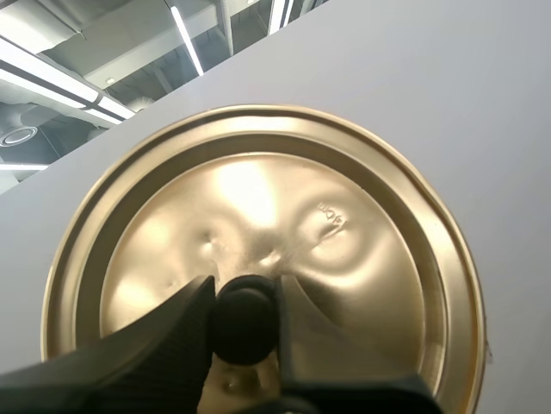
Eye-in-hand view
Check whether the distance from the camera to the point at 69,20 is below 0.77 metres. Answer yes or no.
no
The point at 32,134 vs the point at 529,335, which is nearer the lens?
the point at 529,335
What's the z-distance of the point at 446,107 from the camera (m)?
around 0.382 metres
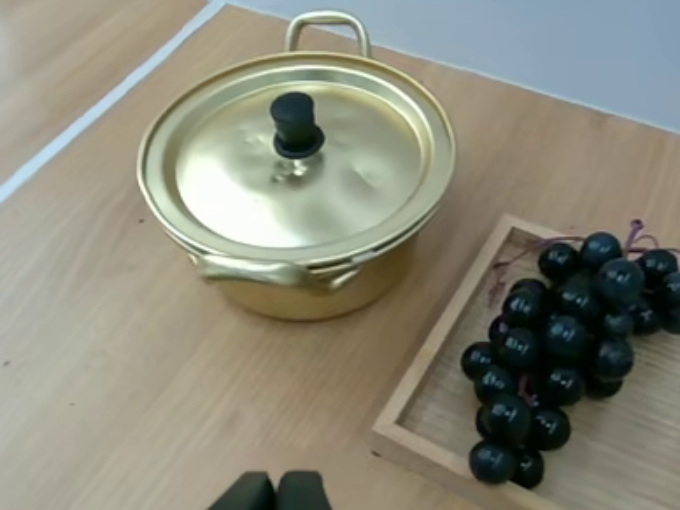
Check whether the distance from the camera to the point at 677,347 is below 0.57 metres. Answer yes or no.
yes
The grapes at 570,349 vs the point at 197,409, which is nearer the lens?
the grapes at 570,349
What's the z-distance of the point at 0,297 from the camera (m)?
around 0.416 metres
